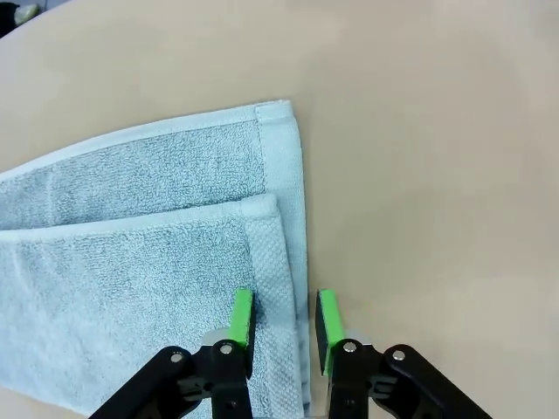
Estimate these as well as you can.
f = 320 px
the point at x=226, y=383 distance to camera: 83mm.
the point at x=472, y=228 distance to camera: 146mm.
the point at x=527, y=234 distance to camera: 144mm.
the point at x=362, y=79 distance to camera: 138mm.
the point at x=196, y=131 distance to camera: 147mm.
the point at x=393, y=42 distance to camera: 133mm.
